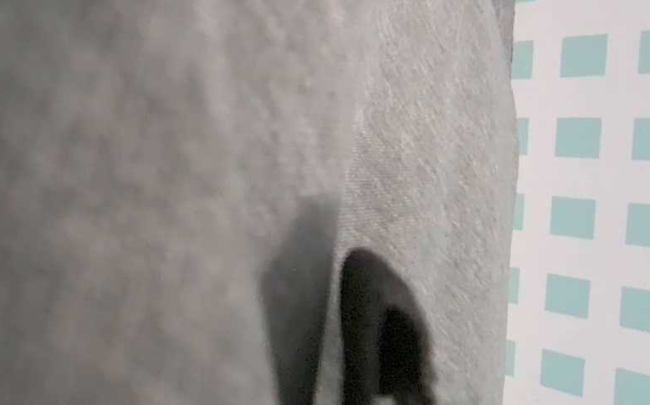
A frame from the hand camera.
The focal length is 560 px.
**distance camera the point at <597, 150>
A rough figure will do.**
Approximately 20 inches.

**distance camera the point at <546, 387>
A rough figure will do.**
Approximately 21 inches.

**distance camera the point at <614, 245>
A rough figure will do.**
Approximately 20 inches.

**distance camera the point at <591, 42>
A rough figure will do.**
Approximately 20 inches.

**distance camera the point at <566, 203>
A rough figure will do.**
Approximately 21 inches.

**distance camera the point at <570, 265>
A rough figure will do.**
Approximately 21 inches.

**Tell me how far into the scene the point at <525, 118> sits, measured from the camera. A rough figure will do.**
Approximately 21 inches.

